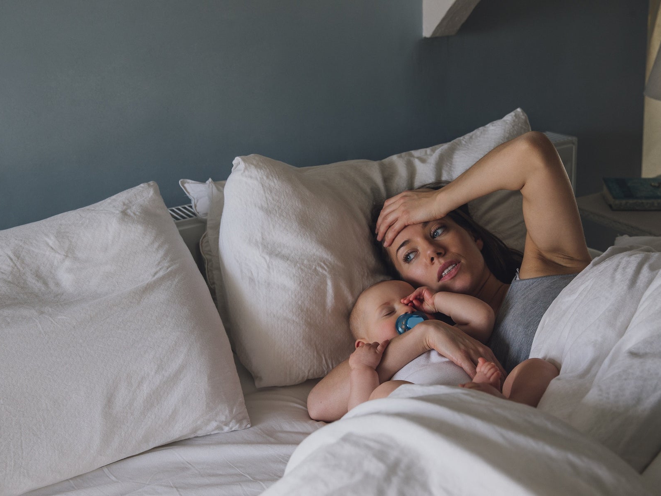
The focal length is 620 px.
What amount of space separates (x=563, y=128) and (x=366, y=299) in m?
1.33

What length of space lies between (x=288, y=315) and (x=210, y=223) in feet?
1.02

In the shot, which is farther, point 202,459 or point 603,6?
point 603,6

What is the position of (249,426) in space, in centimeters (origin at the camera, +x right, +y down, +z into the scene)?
(-15, 33, 115)

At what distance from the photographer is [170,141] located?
154cm

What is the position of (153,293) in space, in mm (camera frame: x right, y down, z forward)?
(-325, 83, 1140)

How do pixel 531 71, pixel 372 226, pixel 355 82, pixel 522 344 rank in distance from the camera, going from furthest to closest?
pixel 531 71
pixel 355 82
pixel 372 226
pixel 522 344

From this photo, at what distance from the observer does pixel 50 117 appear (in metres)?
1.39

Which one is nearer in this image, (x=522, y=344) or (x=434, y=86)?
(x=522, y=344)

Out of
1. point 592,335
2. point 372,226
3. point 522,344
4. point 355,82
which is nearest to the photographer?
point 592,335

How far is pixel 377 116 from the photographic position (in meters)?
1.83

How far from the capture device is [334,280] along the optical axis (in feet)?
4.23

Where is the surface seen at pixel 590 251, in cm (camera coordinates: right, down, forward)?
(68, 1, 162)

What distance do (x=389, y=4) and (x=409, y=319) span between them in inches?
38.8

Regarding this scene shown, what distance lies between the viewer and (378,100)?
1818mm

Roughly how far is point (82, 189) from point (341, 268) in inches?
25.6

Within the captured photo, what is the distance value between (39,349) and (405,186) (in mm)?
890

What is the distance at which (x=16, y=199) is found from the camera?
4.58ft

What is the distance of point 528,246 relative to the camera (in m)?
1.32

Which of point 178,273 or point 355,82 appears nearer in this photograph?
point 178,273

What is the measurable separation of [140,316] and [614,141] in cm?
199

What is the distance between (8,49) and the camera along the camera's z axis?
1320mm

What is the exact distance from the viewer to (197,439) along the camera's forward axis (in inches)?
43.9
